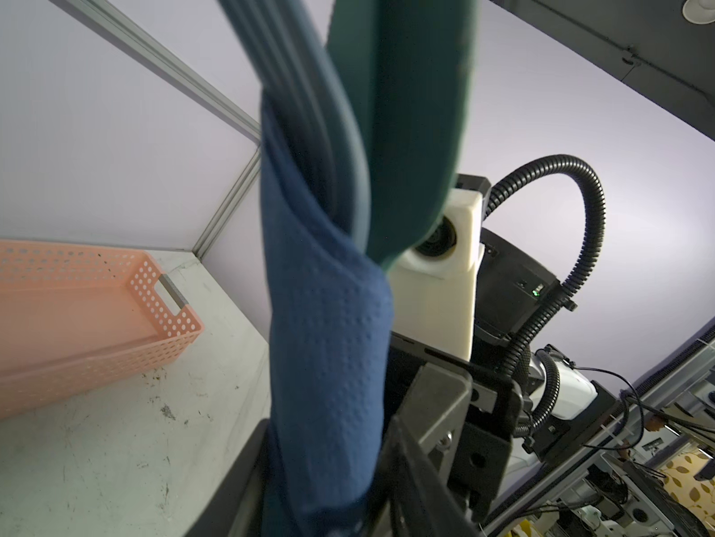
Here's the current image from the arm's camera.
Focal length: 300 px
1. How far from the camera would you say the point at (145, 285) is in centimeters? Use a full sentence.
The point at (145, 285) is at a depth of 55.4 centimeters.
2. At what distance from the camera does the point at (674, 517) appear in centimeters? Use a full sentence.
From the lens, the point at (674, 517) is about 64.8 centimeters away.
3. Report the depth value at the point at (417, 345). In centimeters, please. Use a full sentence.
The depth at the point at (417, 345) is 15.5 centimeters.
4. In terms of distance from the camera, by what margin does the point at (185, 286) exceed the point at (210, 439) in centimeters? Use a full sentence.
Taking the point at (210, 439) as the reference, the point at (185, 286) is farther away by 24.0 centimeters.
